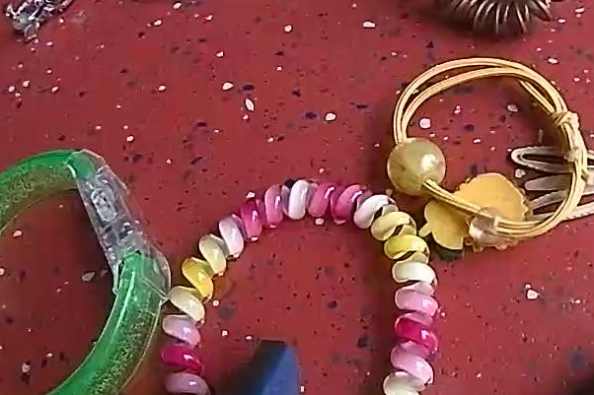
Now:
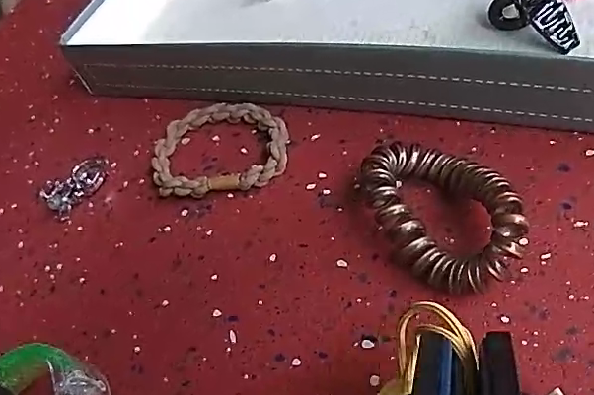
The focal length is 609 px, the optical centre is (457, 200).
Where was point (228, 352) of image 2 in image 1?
[246, 119]
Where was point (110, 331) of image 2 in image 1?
[93, 128]
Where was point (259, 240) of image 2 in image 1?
[270, 15]
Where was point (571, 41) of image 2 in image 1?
out of view
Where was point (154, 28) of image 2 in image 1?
out of view
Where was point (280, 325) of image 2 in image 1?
[307, 85]
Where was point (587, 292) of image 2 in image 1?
out of view
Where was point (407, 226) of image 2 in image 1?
out of view
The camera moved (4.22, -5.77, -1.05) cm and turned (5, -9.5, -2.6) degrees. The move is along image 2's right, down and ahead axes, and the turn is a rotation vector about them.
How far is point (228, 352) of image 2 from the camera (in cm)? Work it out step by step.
Match in image 1: (246, 119)
Lens distortion: too large to triangulate
Depth by eye: about 17.8 cm
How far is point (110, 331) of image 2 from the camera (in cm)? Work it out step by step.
Match in image 1: (93, 128)
Lens distortion: too large to triangulate
Depth by eye: about 18.6 cm
